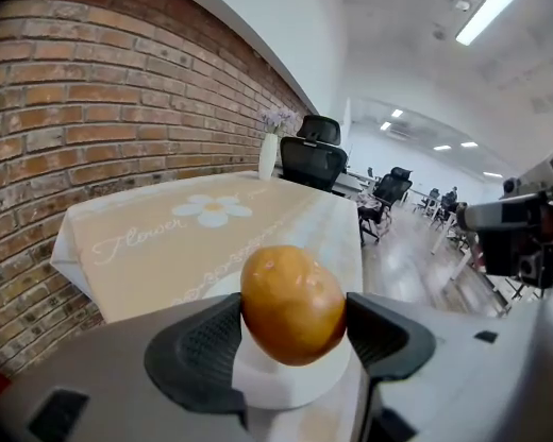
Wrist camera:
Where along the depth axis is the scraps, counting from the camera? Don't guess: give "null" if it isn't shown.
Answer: null
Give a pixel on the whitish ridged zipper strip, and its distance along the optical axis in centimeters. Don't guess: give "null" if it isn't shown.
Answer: null
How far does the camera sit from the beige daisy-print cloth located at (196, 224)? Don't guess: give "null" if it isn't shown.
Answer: 30.0 centimetres
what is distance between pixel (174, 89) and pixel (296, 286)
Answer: 77.5 centimetres
